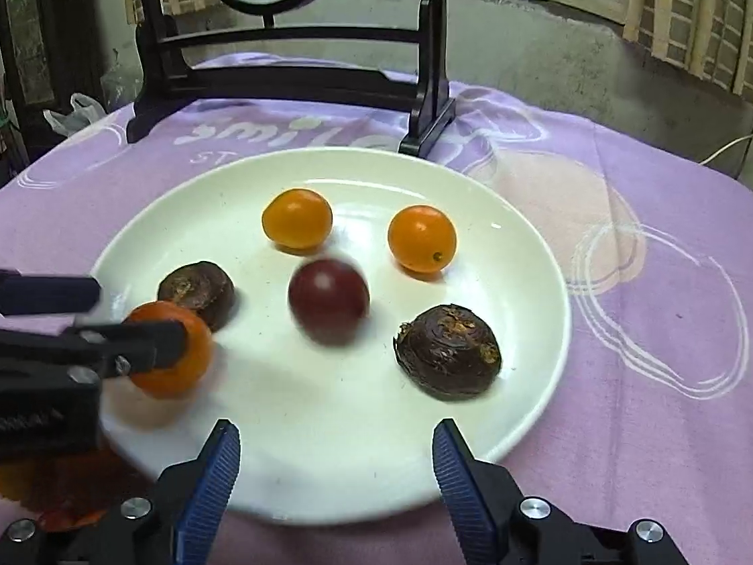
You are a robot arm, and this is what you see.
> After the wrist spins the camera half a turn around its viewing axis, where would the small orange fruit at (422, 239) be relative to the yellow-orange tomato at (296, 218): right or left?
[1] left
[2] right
[1]
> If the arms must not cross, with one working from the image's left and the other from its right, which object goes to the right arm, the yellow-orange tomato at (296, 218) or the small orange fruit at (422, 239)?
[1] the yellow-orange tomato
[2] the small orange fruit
[2]
